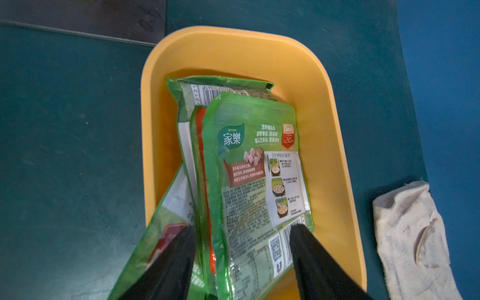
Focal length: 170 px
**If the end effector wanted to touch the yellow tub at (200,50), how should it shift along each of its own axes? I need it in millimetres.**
Move the gripper 35 mm to the left, 88 mm up and 99 mm forward.

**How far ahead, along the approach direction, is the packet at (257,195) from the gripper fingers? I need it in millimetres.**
44 mm more.

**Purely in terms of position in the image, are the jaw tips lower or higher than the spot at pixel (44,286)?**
The jaw tips are higher in the image.

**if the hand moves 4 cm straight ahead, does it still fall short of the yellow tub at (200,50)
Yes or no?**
yes

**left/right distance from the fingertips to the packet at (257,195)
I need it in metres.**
My estimate is 0.014 m to the right.

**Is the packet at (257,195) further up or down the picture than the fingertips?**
The packet at (257,195) is further up in the picture.

